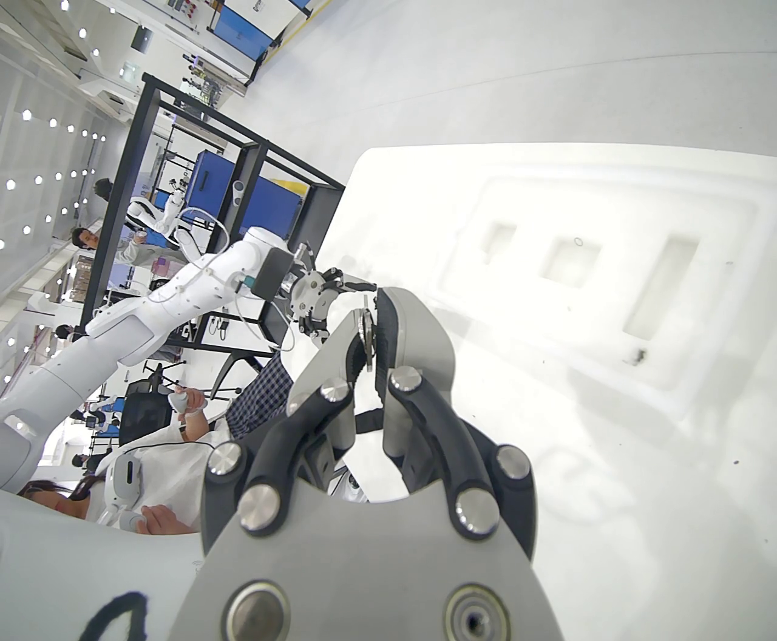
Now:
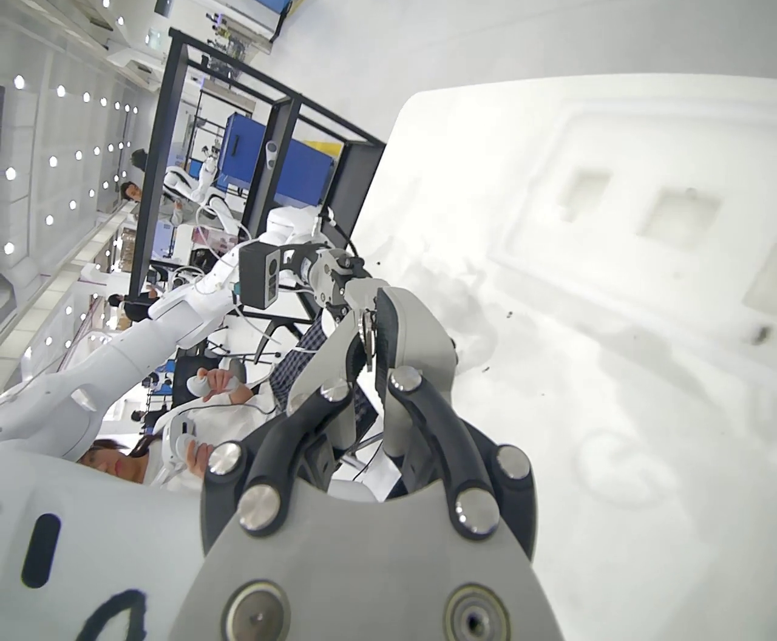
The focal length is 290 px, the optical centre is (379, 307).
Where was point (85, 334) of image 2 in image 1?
[26, 368]
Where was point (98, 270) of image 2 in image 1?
[47, 299]
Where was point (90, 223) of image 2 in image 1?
[44, 249]
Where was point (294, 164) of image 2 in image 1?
[261, 202]
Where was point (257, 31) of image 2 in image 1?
[233, 75]
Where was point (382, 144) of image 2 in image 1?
[342, 188]
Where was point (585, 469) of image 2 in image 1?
hidden
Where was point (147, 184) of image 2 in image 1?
[110, 212]
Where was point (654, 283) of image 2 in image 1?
[552, 315]
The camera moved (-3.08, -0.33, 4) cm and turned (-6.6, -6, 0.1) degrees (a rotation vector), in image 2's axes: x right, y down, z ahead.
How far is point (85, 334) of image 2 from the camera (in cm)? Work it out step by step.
Same point in image 1: (26, 368)
Lens distortion: too large to triangulate
Depth ≈ 480.4 cm
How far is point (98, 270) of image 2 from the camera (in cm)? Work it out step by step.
Same point in image 1: (47, 299)
Lens distortion: too large to triangulate
Depth ≈ 475.3 cm
